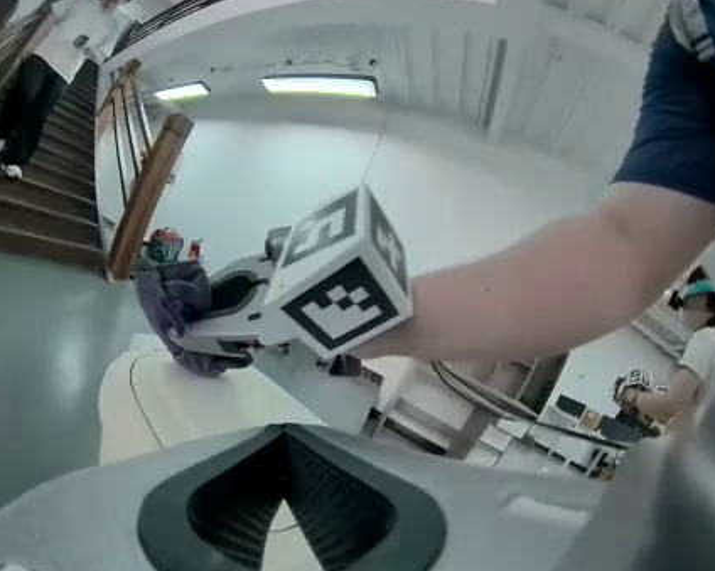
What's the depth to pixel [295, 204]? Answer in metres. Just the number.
2.465
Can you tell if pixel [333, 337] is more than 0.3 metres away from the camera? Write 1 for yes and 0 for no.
0
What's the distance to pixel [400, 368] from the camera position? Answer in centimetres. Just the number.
209.6
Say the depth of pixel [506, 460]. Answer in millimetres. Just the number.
1515
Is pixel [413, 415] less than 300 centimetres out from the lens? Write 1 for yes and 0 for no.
1
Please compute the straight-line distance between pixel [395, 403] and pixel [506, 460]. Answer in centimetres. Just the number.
92.3
